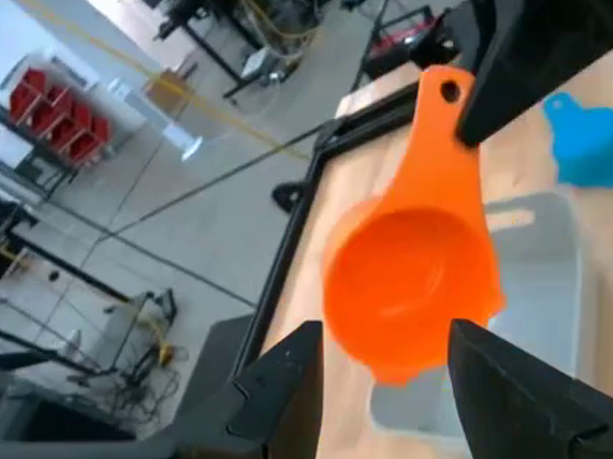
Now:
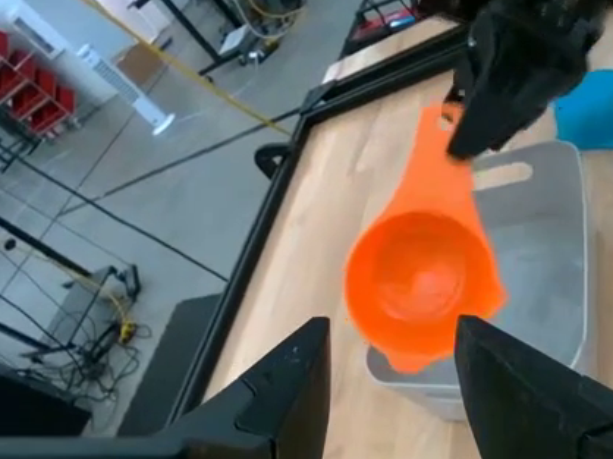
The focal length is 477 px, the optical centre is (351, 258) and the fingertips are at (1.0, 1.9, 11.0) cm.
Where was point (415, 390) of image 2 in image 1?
[425, 441]
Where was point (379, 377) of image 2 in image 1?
[386, 424]
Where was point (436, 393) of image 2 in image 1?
[444, 444]
